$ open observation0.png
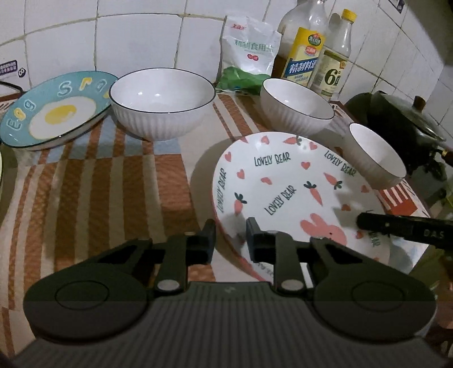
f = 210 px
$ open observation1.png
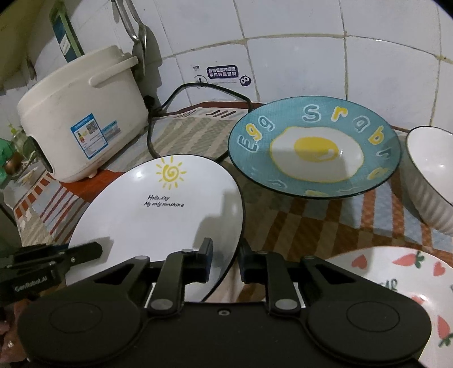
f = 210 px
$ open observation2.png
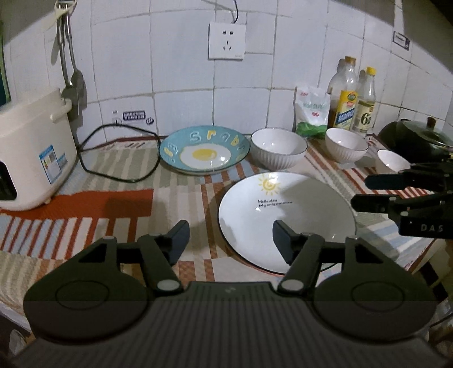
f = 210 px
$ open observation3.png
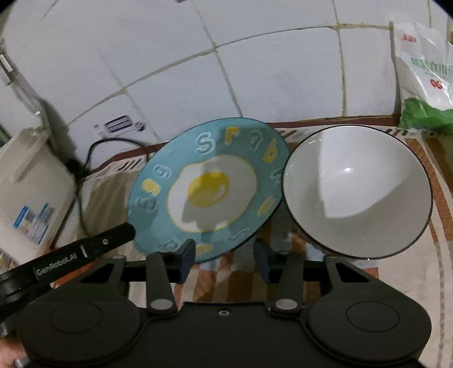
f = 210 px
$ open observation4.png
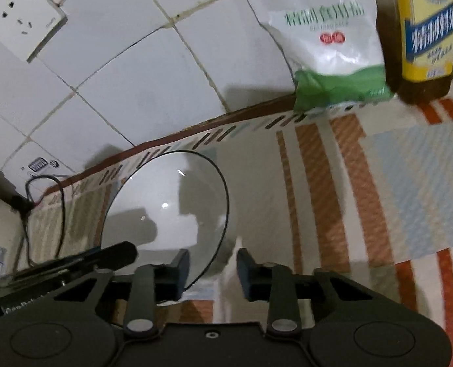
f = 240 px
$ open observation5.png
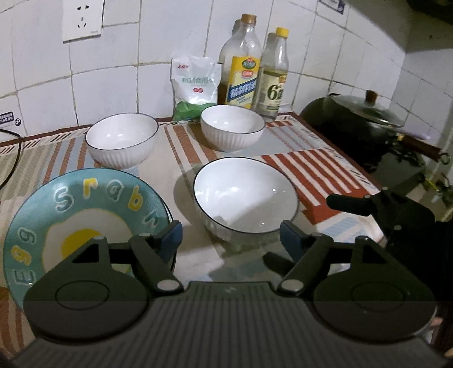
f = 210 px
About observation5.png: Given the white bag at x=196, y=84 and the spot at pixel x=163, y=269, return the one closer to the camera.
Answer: spot at pixel x=163, y=269
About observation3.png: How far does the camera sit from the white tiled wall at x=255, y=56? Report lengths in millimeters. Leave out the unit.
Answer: 214
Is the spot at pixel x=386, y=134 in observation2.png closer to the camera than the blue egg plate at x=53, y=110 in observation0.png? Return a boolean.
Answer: False
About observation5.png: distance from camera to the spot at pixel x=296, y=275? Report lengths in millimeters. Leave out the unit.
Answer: 64
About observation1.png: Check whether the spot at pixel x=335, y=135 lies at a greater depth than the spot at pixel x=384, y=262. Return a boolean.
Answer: True
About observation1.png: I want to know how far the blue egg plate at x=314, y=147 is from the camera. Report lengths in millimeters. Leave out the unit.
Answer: 229
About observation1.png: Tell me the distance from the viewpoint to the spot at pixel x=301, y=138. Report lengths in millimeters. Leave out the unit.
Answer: 247
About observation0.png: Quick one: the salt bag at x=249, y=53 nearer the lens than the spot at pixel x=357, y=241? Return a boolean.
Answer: False
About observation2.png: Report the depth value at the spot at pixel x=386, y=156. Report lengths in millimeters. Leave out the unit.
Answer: 435
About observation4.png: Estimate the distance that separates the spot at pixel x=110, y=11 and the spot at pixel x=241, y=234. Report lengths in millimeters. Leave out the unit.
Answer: 246
